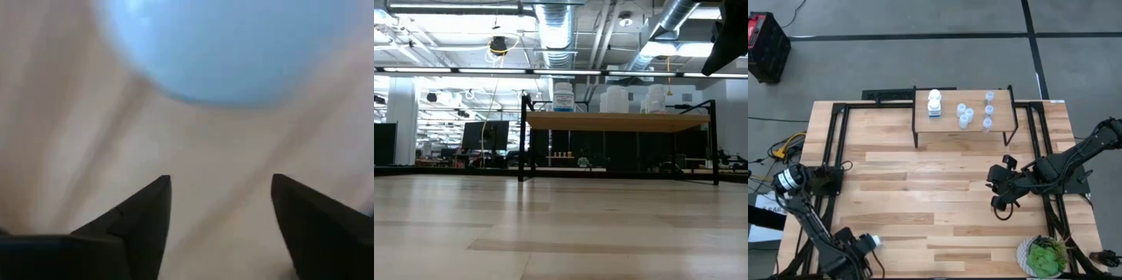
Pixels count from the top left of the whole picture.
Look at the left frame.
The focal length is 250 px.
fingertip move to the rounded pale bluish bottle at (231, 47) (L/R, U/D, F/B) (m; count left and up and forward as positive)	(-0.006, +0.057, +0.034)
